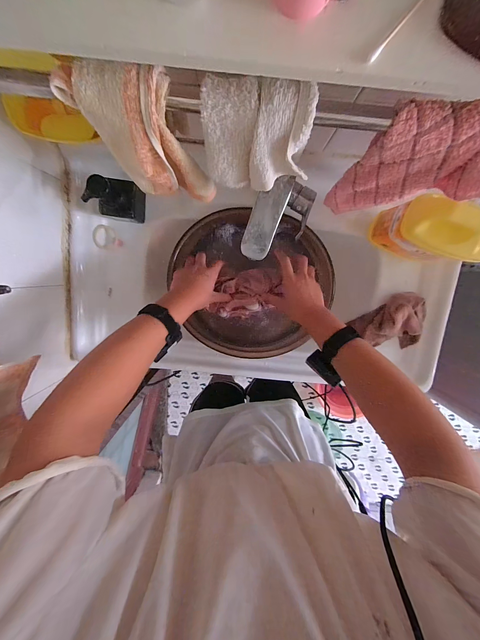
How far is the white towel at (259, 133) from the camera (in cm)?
26.6
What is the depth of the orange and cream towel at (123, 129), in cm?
29.3
